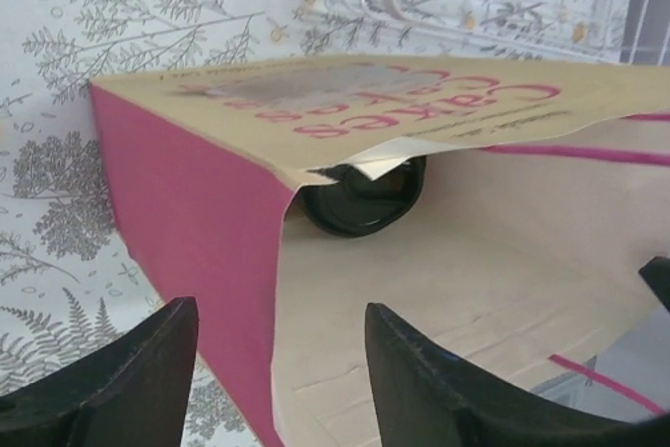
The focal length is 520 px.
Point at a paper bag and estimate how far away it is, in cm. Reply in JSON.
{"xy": [514, 258], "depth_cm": 30.1}
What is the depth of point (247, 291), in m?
0.156
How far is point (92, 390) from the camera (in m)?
0.082
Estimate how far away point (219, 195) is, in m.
0.163
